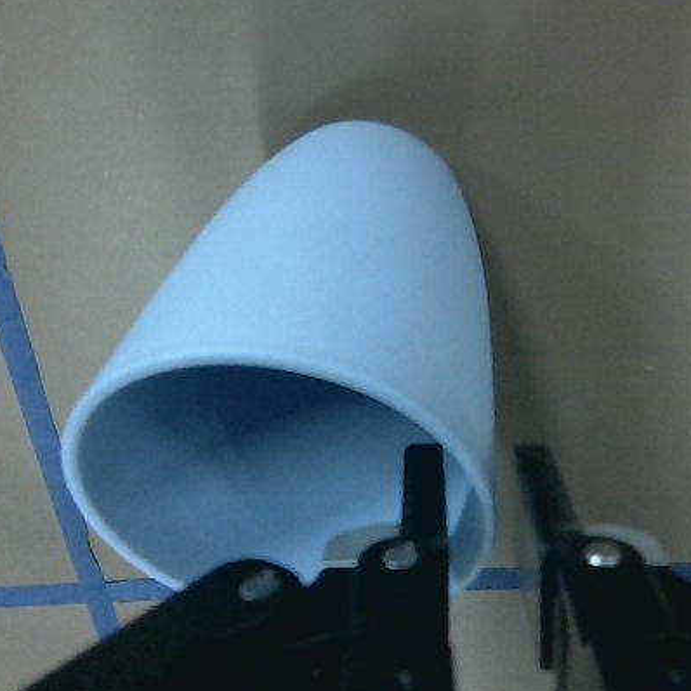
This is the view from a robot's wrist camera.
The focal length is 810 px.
Sideways adjustment for the cup? [cm] Tell me briefly. Roughly 3.0 cm left.
If I'm looking through this camera, how far away is the cup? [cm] Tell me briefly. 13.8 cm from the camera.
